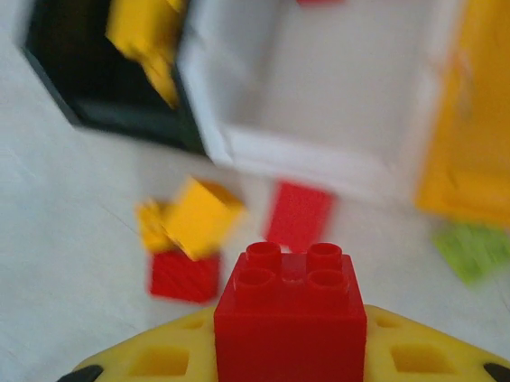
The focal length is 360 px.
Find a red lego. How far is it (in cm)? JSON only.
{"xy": [292, 320], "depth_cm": 6.6}
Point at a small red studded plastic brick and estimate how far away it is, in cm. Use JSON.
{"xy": [300, 216], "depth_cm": 20.2}
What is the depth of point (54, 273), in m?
0.298
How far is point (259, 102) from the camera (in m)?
0.243
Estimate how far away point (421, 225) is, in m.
0.211
